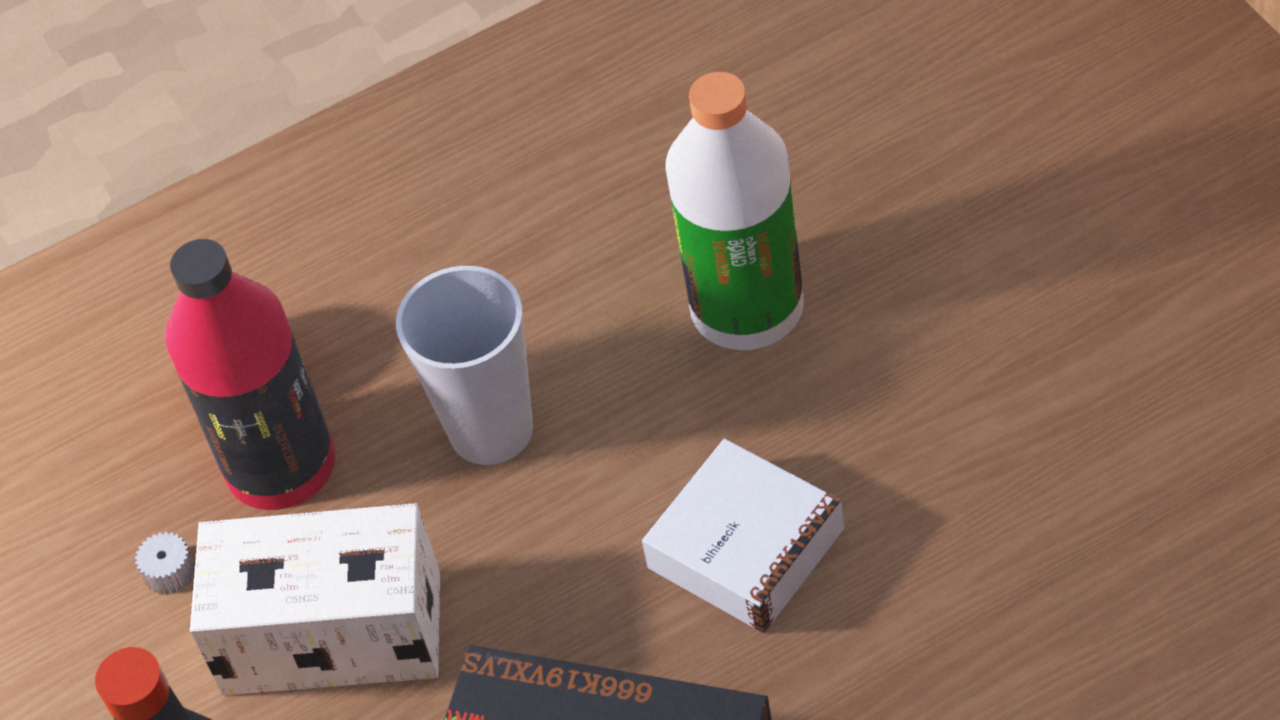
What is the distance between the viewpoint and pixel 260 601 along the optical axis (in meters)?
1.436

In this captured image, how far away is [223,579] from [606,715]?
0.223 metres

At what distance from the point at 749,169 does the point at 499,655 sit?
0.295 meters

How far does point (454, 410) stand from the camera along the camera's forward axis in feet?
4.939

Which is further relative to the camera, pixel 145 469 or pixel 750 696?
pixel 145 469

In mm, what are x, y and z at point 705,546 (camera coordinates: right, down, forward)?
(36, 101, 1472)

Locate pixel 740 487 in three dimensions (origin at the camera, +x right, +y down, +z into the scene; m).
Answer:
(0.055, 0.070, 1.492)

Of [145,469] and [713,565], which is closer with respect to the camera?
[713,565]

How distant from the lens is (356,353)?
161.6cm

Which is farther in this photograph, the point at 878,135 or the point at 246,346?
the point at 878,135

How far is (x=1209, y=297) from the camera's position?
5.140 ft

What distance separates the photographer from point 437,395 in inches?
58.96

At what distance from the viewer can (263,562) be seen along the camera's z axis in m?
1.450

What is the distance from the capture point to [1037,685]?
143.3 centimetres

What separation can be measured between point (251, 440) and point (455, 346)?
0.130m

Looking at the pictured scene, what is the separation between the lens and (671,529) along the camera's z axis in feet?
4.860

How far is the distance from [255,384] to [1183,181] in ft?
1.860
